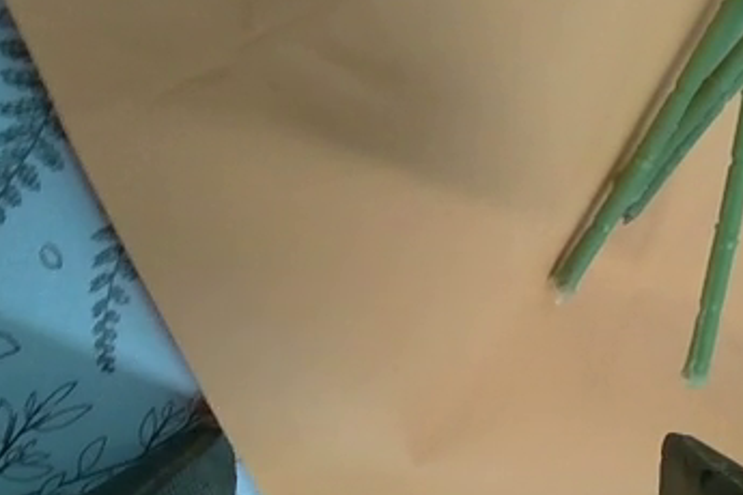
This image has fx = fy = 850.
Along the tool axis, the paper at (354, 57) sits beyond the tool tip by 3 cm.
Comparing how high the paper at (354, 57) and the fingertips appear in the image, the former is higher.
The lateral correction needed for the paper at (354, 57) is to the left.
